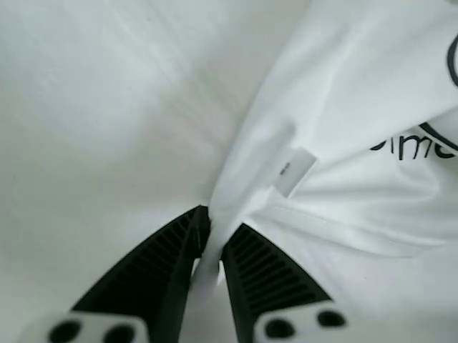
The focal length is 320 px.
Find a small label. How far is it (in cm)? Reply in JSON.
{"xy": [295, 171], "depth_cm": 15.3}
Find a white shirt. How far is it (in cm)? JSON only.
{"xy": [357, 85], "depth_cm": 15.3}
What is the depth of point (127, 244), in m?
0.200
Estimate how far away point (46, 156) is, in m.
0.175
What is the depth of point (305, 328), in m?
0.073
